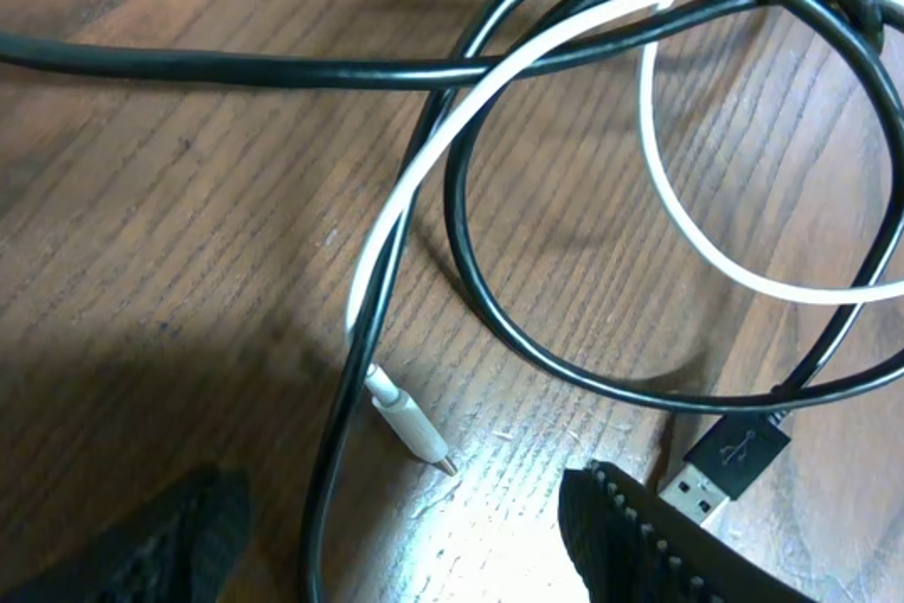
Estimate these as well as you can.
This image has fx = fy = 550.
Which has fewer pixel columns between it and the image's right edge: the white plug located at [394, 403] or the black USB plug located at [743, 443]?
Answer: the black USB plug
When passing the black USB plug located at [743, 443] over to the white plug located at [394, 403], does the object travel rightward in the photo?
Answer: no
